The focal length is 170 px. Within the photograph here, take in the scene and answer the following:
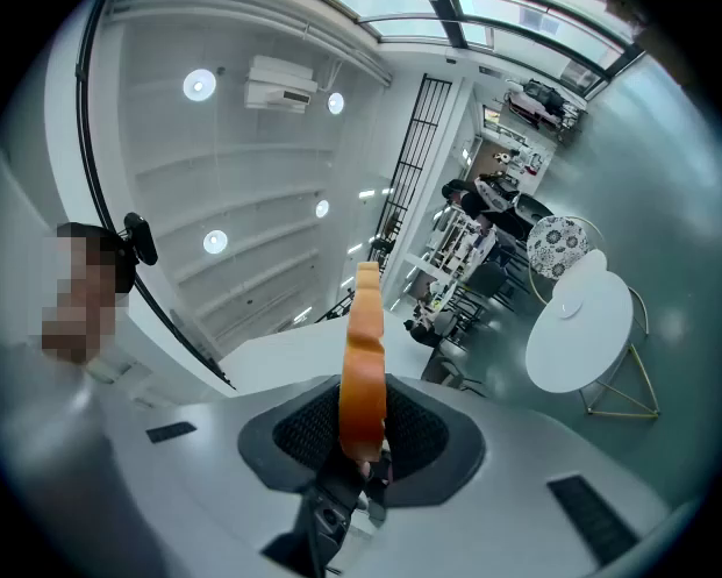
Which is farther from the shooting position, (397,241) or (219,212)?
(397,241)

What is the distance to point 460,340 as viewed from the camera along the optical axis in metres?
3.291

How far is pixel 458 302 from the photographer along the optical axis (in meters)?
3.550

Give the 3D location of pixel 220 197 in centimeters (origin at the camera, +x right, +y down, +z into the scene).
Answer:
(-324.0, -212.6, 315.5)

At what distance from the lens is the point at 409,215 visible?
4855mm

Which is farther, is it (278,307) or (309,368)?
(278,307)

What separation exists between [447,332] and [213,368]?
4.572m

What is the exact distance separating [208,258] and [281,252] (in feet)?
7.455

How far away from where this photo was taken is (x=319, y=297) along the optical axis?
7801 mm

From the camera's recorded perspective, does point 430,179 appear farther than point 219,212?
Yes

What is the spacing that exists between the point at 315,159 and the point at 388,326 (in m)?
5.283

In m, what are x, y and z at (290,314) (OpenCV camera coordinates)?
(-2.982, 1.075, 7.066)

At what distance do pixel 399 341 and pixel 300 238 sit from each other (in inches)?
180.06

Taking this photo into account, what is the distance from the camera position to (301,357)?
3.518m

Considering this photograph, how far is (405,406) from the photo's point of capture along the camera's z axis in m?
0.076

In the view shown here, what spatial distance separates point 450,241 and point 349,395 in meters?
5.613

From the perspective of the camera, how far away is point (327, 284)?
751.5cm

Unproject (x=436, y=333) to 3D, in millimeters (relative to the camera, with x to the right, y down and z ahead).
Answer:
(1368, 800, 2993)

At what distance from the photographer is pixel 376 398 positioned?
8.5 centimetres

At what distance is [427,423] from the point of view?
6.4 centimetres

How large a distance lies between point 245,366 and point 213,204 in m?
3.723
